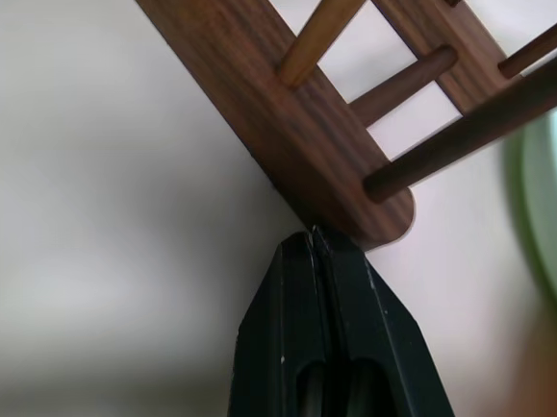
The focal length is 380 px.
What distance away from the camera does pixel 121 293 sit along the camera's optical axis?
8.8 cm

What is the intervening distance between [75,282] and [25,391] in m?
0.023

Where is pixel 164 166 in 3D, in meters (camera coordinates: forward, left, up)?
(0.101, 0.030, 0.011)

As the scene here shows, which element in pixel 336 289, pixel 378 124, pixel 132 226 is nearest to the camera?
pixel 336 289

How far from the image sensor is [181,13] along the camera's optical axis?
101mm

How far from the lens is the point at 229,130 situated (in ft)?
0.360

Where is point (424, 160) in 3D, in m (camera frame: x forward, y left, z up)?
(0.079, -0.030, 0.010)

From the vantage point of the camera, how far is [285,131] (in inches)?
3.72

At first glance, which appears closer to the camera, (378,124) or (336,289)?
(336,289)

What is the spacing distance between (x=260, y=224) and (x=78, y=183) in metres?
0.047

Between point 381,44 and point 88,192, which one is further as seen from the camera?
point 381,44

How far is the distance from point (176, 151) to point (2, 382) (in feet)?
0.211

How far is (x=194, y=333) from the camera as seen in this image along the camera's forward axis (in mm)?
92

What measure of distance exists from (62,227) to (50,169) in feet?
0.048

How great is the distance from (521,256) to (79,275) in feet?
0.486

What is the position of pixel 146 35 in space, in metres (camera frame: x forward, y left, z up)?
(0.111, 0.039, 0.051)

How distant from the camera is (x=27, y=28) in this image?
9.9 centimetres

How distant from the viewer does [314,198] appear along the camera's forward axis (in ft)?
0.320

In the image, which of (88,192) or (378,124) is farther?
(378,124)

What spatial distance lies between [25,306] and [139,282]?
0.024 meters

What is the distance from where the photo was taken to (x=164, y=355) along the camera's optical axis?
88 millimetres

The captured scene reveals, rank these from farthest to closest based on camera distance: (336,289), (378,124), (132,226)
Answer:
(378,124) → (132,226) → (336,289)

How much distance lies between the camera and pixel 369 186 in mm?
91
